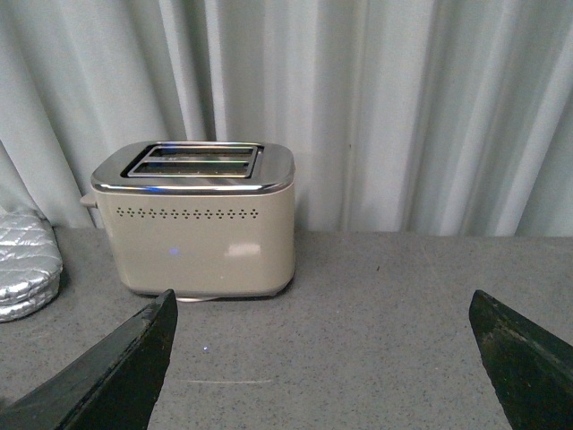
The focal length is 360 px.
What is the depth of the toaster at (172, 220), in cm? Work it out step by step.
Physical size ≈ 23.6 cm
Endpoints: (102, 220), (293, 220)
Apparent size = 293 − 102 = 191 px
Depth = focal length × physical size / apparent size = 360 × 23.6 / 191 = 44.5 cm
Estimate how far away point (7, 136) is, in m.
0.560
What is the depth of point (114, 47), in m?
0.499
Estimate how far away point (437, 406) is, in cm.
36.6
